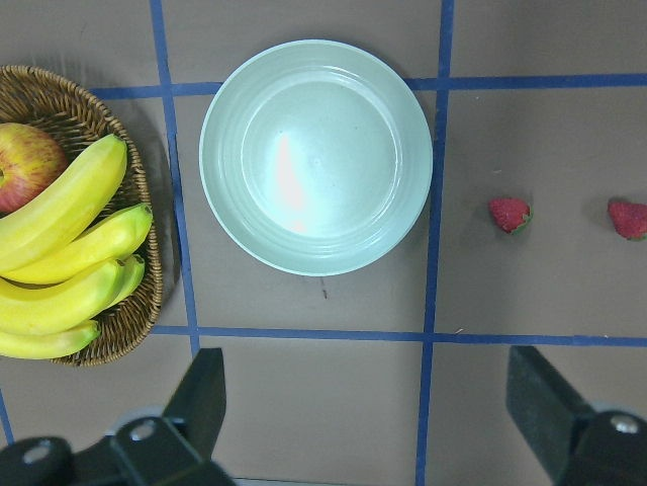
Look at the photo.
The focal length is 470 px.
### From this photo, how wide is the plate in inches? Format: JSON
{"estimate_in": 7.8}

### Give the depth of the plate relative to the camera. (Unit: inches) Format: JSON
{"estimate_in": 16.2}

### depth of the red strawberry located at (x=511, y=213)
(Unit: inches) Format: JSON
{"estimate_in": 15.7}

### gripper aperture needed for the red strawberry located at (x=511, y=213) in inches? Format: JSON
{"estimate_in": 1.3}

